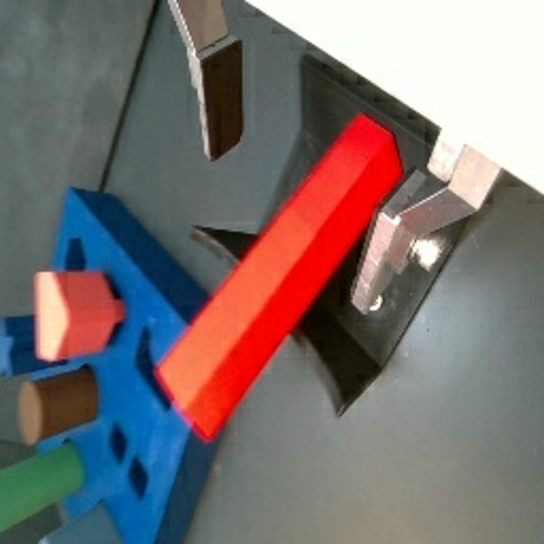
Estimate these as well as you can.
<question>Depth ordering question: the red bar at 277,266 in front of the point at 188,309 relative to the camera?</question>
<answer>Yes.</answer>
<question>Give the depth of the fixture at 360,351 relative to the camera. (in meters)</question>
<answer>0.210 m.</answer>
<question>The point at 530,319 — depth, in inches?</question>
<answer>6.9 in.</answer>
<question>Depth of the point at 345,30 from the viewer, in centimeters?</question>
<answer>7.5 cm.</answer>
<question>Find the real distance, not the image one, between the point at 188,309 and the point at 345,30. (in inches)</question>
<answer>8.5 in.</answer>
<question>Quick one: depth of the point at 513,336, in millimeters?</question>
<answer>180 mm.</answer>
